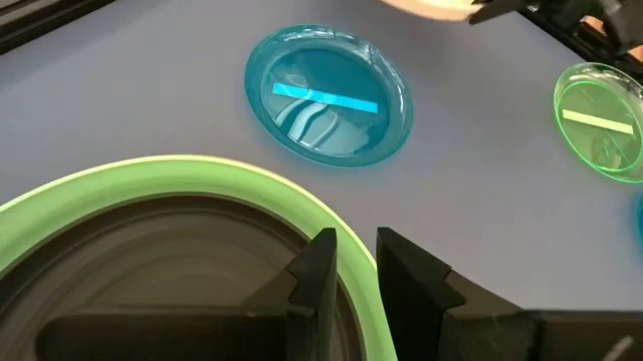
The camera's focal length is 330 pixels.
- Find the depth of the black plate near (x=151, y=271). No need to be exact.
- 0.20m
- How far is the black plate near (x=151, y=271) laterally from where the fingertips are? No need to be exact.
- 0.12m to the left
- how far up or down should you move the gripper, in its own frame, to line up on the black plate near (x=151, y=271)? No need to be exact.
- 0.07m down
